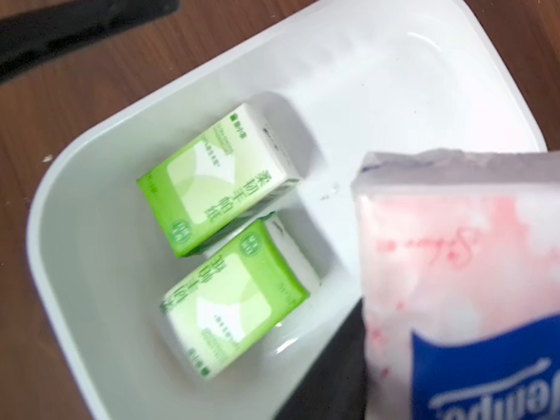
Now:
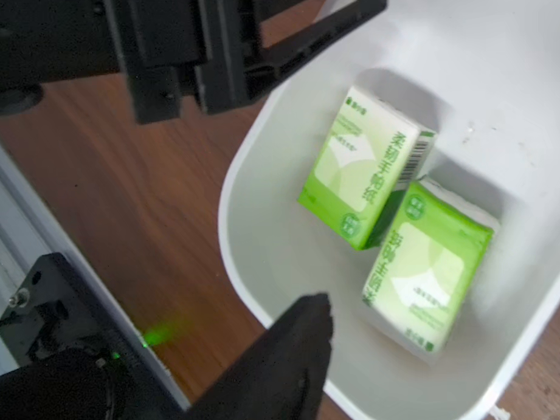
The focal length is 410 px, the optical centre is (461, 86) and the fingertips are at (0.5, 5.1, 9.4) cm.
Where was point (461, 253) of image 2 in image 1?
[272, 303]
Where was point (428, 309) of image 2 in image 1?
[219, 339]
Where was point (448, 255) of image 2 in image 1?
[260, 299]
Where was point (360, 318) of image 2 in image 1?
[150, 321]
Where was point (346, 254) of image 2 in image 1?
[164, 255]
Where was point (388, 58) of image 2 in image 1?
[291, 89]
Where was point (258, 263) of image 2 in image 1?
[66, 231]
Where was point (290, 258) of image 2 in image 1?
[104, 236]
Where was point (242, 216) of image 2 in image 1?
[74, 180]
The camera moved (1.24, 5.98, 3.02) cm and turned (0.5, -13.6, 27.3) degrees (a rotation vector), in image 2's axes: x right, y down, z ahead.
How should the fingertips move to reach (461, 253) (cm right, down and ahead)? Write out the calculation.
Same point in image 1: (272, 303)
Lens distortion: small
Corrected for the turn = (272, 303) rotated by (-0.5, 13.6, -27.3) degrees = (489, 335)
Shift in y = 335 - 253 = 82 px
Pixels from centre = 335 - 86 = 249 px
Depth = (focal length · move down - pixels from centre · move ahead) / shift = (410 · 5.98 - 249 · 3.02) / 82 = (2451.8 - 751.98) / 82 = 1699.82 / 82 = 20.7 cm
Right of the camera ≈ -0.1 cm
Down from the camera ≈ 7.9 cm
From the fingertips = (right, down, depth) - fingertips = (-0.1, 7.9, 20.7) - (0.5, 5.1, 9.4) = (-0.6, 2.8, 11.3) cm
Would closing now pinch that exact spot? no
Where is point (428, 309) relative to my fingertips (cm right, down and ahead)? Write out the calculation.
Same point in image 1: (219, 339)
Lens distortion: small
Corrected for the turn = (219, 339) rotated by (-0.5, 13.6, -27.3) degrees = (461, 382)
Shift in y = 382 - 309 = 73 px
Pixels from centre = 382 - 86 = 296 px
Depth = (focal length · move down - pixels from centre · move ahead) / shift = (410 · 5.98 - 296 · 3.02) / 73 = (2451.8 - 893.92) / 73 = 1557.88 / 73 = 21.3 cm
Right of the camera ≈ -1.8 cm
Down from the camera ≈ 10.8 cm
From the fingertips = (right, down, depth) - fingertips = (-1.8, 10.8, 21.3) - (0.5, 5.1, 9.4) = (-2.3, 5.7, 11.9) cm
Would closing now pinch that exact spot? no
